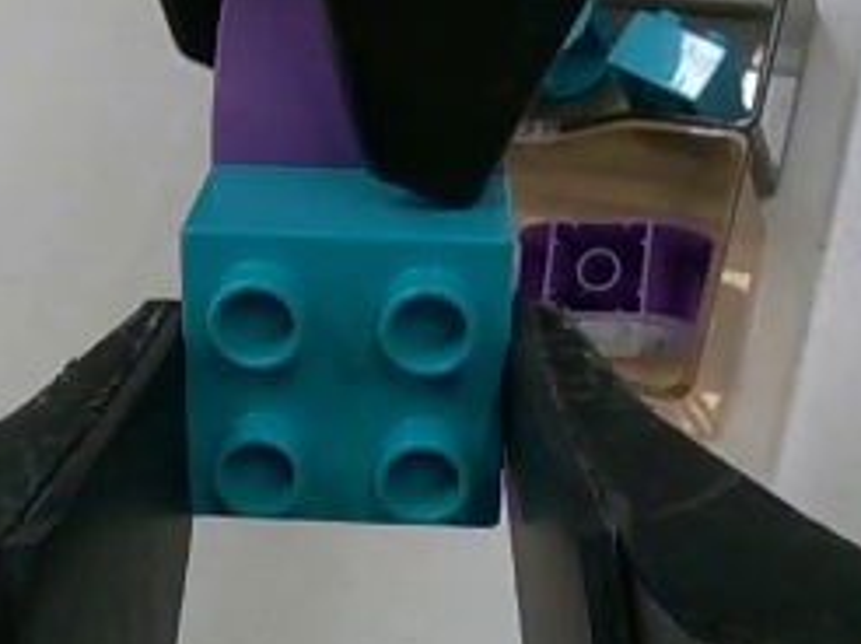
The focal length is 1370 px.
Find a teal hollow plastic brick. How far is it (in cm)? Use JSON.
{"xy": [344, 302], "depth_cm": 12.9}
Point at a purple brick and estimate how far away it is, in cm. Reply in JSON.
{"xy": [285, 110], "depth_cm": 14.7}
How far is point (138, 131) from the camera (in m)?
0.556
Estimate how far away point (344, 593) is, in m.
0.446
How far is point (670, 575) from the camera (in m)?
0.075
